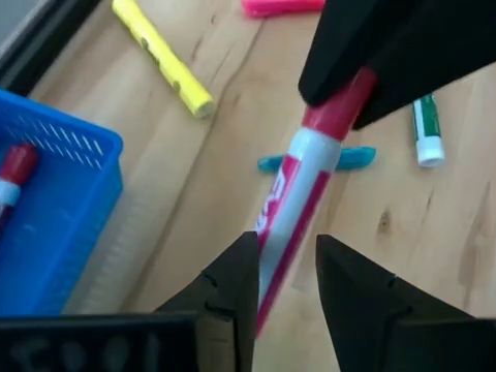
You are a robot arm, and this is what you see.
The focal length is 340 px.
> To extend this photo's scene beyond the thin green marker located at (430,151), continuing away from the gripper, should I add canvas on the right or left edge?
Right.
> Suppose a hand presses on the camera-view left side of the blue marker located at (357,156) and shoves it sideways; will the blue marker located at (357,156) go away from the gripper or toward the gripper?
Away from the gripper.
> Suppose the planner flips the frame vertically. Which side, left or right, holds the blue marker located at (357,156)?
Right.
